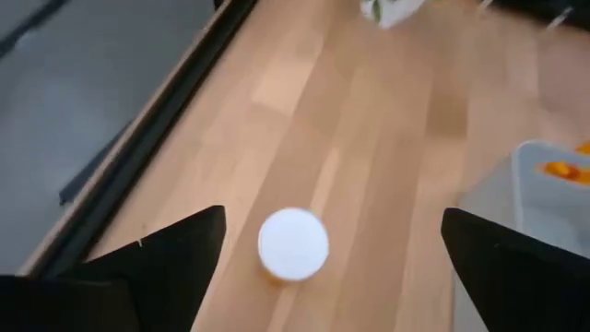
[request] Give me the width of the white cap, please.
[A] 8.2 centimeters [B] 4.5 centimeters [C] 15.0 centimeters
[reply] B
[request] At what distance from the camera does the white cap appear?
[A] 47.2 centimeters [B] 30.5 centimeters [C] 19.7 centimeters
[reply] C
